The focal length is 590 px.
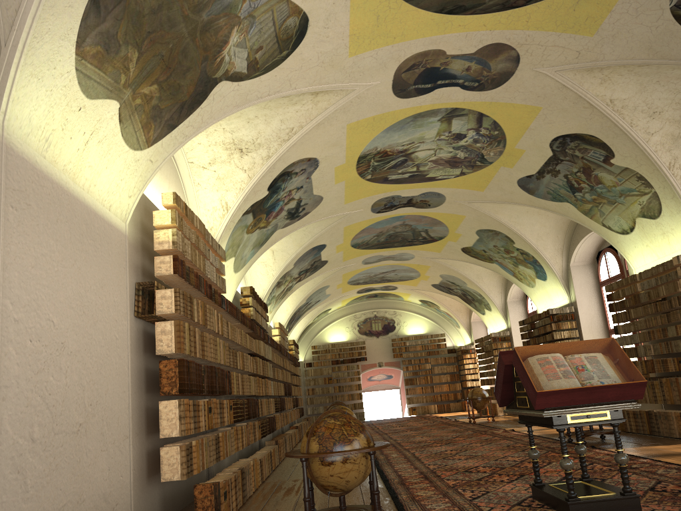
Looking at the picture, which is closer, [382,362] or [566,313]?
[566,313]

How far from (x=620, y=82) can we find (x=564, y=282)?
10425mm

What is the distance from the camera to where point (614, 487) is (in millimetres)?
7119

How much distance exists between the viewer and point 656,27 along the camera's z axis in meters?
9.57

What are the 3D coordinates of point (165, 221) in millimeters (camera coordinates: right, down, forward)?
(-2564, -666, 8659)

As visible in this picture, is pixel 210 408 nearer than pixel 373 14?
No

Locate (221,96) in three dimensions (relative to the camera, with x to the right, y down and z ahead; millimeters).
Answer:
(-1794, -2570, 8860)

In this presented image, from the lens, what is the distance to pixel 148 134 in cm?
787

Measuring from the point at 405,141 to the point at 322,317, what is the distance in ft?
80.8

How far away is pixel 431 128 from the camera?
13.8 m

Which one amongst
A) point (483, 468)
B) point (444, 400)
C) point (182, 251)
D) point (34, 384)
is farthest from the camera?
point (444, 400)

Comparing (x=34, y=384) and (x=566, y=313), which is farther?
(x=566, y=313)

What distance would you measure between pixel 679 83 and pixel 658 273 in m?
4.43

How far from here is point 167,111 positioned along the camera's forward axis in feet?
26.2

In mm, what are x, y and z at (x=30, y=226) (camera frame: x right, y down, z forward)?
(-2877, -378, 5469)

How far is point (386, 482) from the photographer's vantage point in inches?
410

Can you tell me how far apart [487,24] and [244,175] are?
5.52 metres

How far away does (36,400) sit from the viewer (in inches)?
208

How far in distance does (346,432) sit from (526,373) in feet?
7.23

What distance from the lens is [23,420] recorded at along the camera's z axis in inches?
199

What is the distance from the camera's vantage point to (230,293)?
15560 mm

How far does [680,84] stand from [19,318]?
470 inches

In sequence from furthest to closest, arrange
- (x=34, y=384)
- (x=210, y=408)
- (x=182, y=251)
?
1. (x=210, y=408)
2. (x=182, y=251)
3. (x=34, y=384)
